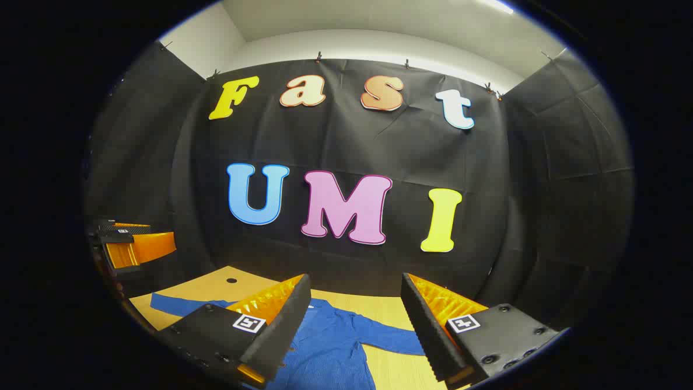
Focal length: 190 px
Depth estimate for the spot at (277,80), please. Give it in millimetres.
The depth of the spot at (277,80) is 868 millimetres.
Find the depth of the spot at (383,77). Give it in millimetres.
In camera coordinates, the spot at (383,77) has a depth of 904 millimetres.
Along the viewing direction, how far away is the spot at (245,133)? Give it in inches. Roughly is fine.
In this image, the depth of the spot at (245,133) is roughly 32 inches.
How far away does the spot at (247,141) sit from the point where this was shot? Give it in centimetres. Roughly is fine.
In camera coordinates, the spot at (247,141) has a depth of 82 centimetres.
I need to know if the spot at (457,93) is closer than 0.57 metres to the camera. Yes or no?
No.
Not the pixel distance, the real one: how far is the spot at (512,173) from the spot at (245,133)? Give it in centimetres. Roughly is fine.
The straight-line distance between the spot at (512,173) and the spot at (245,133) is 148 centimetres.
